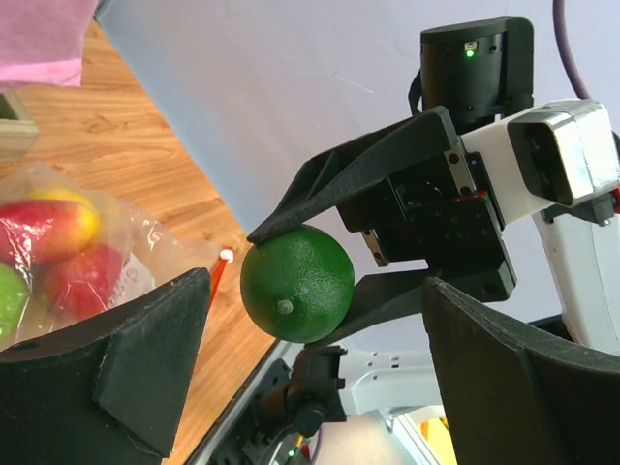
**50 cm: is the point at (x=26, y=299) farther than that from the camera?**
no

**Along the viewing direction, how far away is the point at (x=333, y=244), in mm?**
~212 mm

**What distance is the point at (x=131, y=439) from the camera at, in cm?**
~9.0 cm

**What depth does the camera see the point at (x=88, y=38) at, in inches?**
~25.4 in

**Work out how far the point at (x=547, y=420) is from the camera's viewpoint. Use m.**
~0.068 m

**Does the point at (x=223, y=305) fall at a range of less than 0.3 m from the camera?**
no

